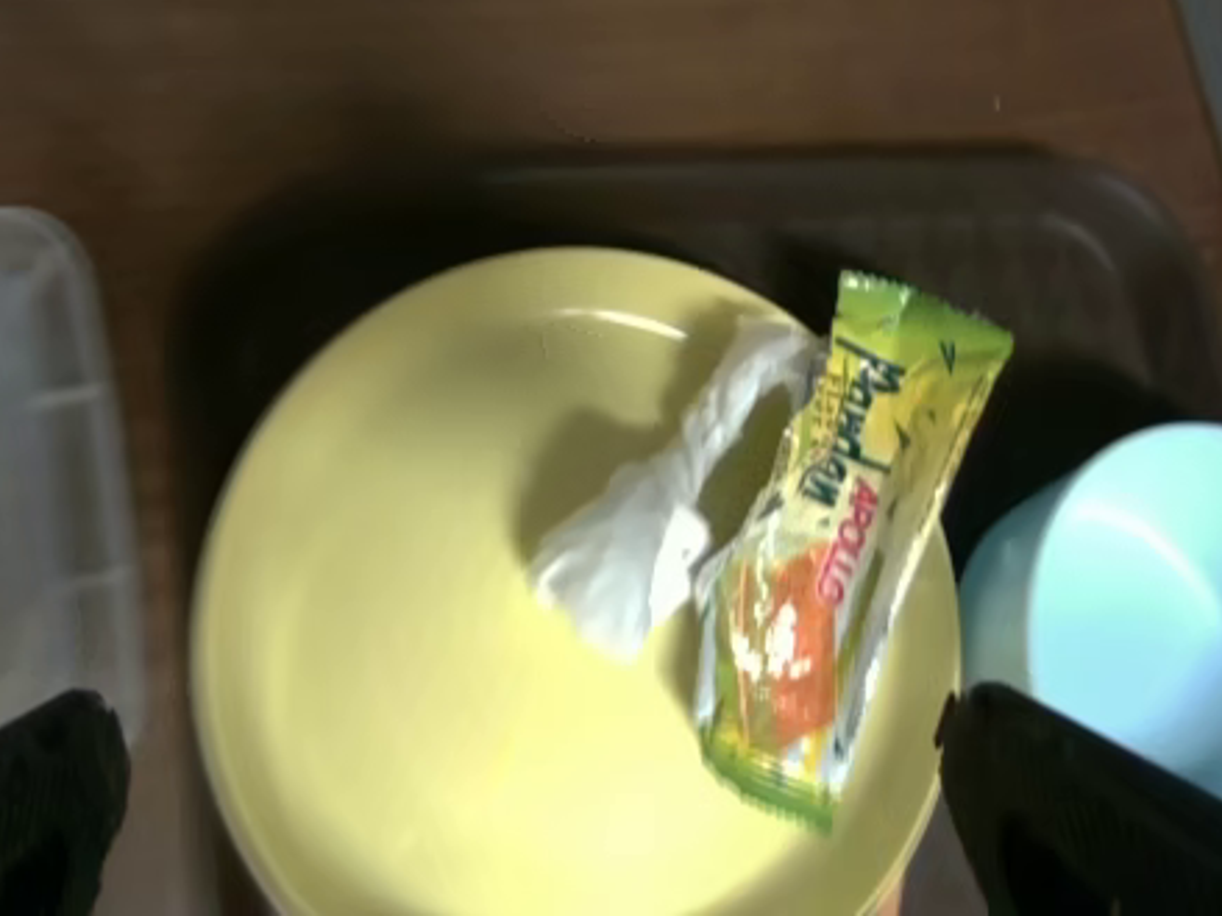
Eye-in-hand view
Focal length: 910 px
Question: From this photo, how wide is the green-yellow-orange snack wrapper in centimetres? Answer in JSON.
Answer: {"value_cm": 4}

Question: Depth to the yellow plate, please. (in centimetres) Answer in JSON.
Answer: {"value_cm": 22}

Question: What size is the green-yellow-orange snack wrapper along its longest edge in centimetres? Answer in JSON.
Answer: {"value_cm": 13}

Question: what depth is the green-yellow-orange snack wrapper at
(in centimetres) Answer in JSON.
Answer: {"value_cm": 23}

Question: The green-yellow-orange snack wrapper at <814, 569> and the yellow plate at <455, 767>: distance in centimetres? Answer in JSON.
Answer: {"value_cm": 10}

